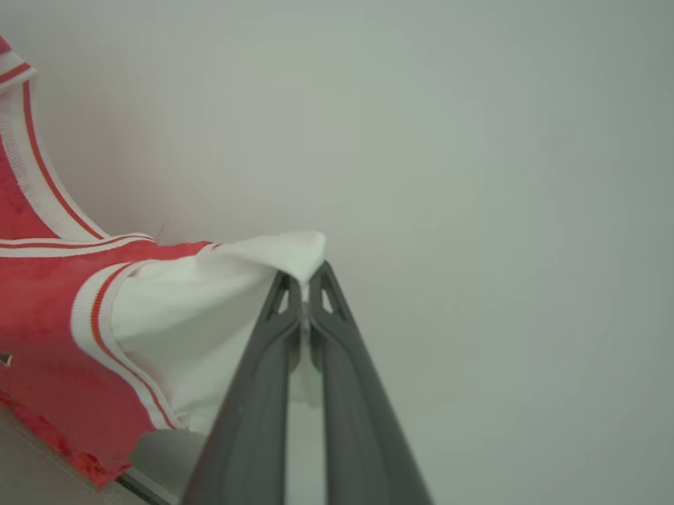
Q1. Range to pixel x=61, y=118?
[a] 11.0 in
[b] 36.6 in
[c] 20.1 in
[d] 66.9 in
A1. a

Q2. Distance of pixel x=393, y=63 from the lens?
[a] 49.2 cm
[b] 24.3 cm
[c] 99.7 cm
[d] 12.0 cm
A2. b

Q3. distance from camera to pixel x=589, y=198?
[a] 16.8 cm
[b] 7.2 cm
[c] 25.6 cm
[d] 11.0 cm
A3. c

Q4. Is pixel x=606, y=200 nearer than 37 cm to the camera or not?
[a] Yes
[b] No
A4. a

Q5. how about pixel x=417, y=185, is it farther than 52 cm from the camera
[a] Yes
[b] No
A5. b

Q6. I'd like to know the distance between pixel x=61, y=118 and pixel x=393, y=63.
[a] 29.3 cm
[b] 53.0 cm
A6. a

